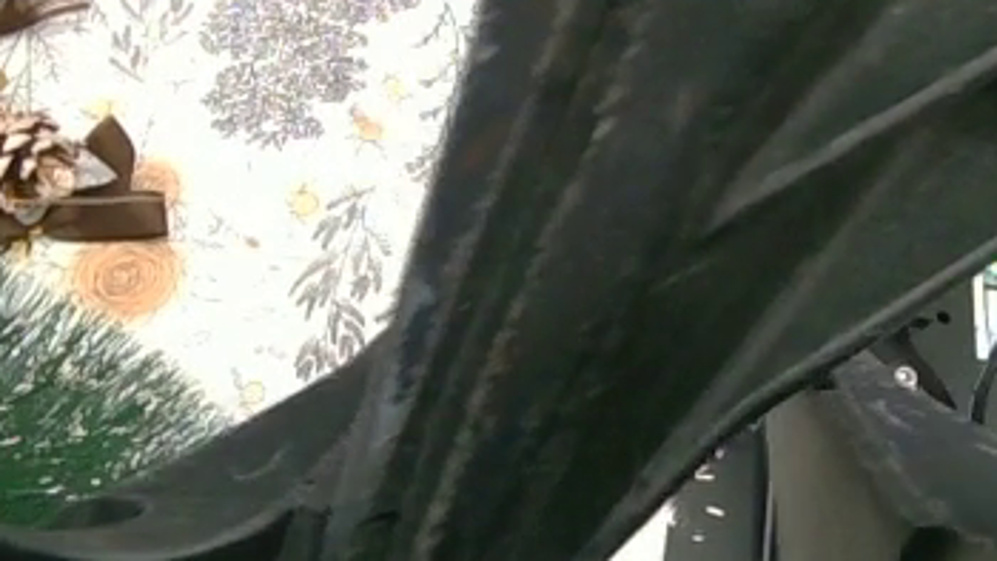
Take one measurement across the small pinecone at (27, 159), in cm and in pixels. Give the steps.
Actual span ≈ 4.0 cm
Endpoints: (27, 115), (27, 215)
Span in pixels = 215 − 115 = 100 px
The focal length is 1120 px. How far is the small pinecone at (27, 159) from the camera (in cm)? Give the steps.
Distance from the camera = focal length × actual span / span in pixels = 1120 × 4.0 / 100 = 44.8 cm
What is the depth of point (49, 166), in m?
0.443
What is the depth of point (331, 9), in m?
0.550
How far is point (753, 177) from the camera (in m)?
0.072
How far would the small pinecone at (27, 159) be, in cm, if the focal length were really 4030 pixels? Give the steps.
Distance from the camera = focal length × actual span / span in pixels = 4030 × 4.0 / 100 = 161.2 cm
